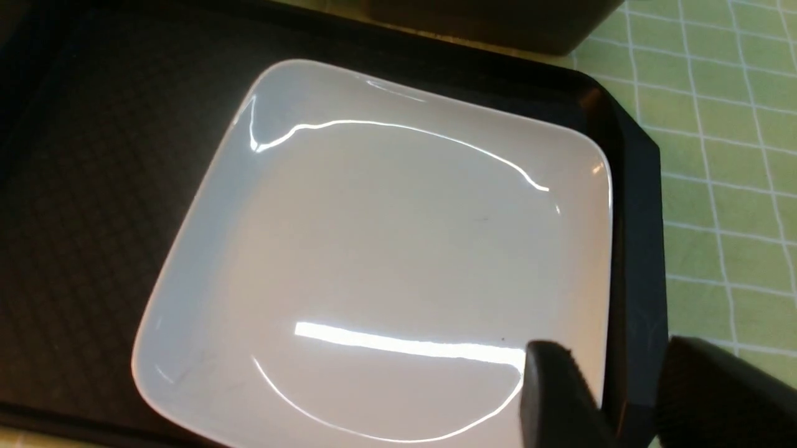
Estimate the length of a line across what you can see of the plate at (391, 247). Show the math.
Physical size ≈ 24.6 cm
Opposite edges: (180, 229), (606, 342)
Apparent size = √((606 - 180)² + (342 - 229)²) = 441 px
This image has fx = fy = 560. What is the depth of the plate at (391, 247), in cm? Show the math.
Distance = focal length · physical size / apparent size = 560 · 24.6 / 441 = 31.2 cm
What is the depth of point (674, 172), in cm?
39.9
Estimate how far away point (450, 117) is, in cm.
38.4
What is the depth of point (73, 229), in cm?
32.1
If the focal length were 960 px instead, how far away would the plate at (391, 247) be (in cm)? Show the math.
Distance = focal length · physical size / apparent size = 960 · 24.6 / 441 = 53.6 cm
